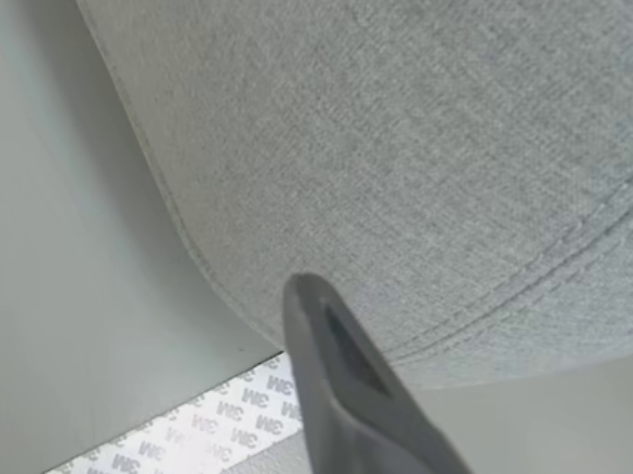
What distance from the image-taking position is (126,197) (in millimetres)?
414

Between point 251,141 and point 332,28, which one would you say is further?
point 251,141

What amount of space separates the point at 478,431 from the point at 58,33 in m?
0.336

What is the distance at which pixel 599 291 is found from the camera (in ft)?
0.628

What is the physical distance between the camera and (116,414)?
383 mm

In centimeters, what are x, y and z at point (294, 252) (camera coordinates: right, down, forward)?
(-0.7, 0.5, 22.6)

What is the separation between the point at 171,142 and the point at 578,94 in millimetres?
150

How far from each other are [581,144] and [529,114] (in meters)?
0.012

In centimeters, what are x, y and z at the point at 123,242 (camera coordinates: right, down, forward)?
(-11.0, 0.2, 40.8)

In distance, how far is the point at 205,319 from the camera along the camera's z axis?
408 millimetres

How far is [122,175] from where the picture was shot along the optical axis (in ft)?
1.366

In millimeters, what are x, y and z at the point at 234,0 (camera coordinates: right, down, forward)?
(-21, -60, 188)

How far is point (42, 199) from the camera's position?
0.403 meters

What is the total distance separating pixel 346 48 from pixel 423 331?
9.1 cm

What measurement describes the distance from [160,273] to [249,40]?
0.239 meters

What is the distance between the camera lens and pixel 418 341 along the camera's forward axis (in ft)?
0.751

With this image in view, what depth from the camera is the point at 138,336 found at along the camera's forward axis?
39.7 cm

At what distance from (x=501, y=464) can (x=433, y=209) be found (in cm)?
27.9

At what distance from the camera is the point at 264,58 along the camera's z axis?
190 mm
